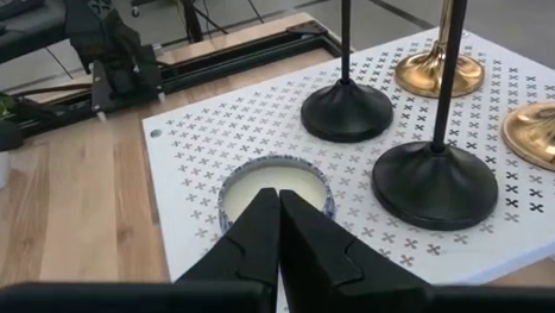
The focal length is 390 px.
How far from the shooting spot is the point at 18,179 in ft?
1.734

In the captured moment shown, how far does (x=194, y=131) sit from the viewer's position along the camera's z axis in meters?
0.311

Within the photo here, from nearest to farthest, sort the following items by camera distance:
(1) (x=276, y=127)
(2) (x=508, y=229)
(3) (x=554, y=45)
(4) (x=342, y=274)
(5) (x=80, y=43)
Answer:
1. (4) (x=342, y=274)
2. (2) (x=508, y=229)
3. (1) (x=276, y=127)
4. (5) (x=80, y=43)
5. (3) (x=554, y=45)

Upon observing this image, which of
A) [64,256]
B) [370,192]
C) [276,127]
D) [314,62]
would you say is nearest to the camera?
[370,192]

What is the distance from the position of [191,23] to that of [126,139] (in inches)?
42.05

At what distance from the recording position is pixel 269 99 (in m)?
0.333

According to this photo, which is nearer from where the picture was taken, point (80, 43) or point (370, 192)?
point (370, 192)

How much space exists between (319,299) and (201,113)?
27.8cm

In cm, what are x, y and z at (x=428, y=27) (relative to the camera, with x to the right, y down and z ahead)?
(92.0, -79.1, 243.8)

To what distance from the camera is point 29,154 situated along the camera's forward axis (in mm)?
571

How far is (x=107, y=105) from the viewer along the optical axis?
617mm

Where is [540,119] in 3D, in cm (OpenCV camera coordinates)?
(16.3, -2.3, 25.6)

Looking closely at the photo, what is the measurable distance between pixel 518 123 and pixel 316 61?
17.97 inches

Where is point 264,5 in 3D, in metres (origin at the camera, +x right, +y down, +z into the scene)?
(-0.109, -1.203, 3.042)

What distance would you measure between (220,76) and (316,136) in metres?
0.429

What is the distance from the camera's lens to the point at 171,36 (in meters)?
2.849

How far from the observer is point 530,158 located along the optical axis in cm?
24.6

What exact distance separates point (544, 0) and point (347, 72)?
9.443 ft

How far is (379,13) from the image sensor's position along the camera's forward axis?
2.669m

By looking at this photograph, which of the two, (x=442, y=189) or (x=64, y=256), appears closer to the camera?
(x=442, y=189)

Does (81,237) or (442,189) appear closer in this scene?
(442,189)

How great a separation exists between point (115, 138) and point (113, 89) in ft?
0.358

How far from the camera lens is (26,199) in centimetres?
49.7
